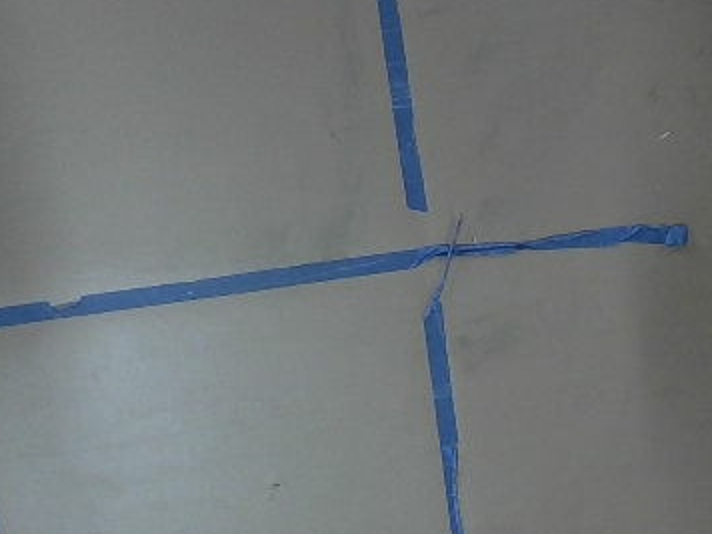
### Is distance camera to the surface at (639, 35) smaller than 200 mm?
nope

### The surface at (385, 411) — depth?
around 485 mm

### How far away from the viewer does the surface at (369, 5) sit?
around 449 mm

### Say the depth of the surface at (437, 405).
around 483 mm

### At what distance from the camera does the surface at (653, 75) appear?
around 449 mm

